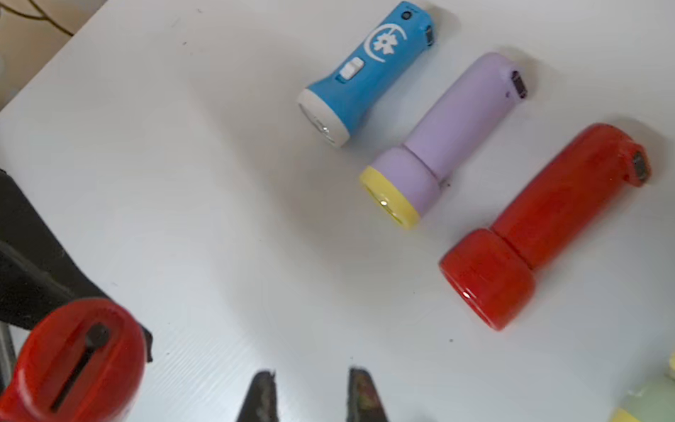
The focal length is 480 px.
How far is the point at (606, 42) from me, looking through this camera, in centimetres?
~31.0 centimetres
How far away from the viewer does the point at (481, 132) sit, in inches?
~12.1 inches
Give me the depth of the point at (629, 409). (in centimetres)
~23.1 centimetres
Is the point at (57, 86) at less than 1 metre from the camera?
Yes
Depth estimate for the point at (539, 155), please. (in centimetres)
~30.4 centimetres
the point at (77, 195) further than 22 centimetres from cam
Yes
